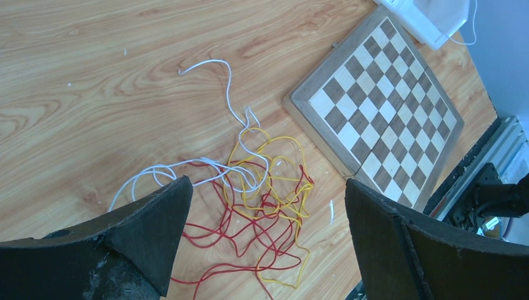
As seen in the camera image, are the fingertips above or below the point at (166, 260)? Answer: Above.
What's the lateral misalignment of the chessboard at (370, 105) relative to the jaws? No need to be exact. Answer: Right 15 cm.
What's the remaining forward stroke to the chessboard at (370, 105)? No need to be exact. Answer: Around 23 cm.
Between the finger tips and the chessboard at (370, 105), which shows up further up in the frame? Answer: The chessboard at (370, 105).
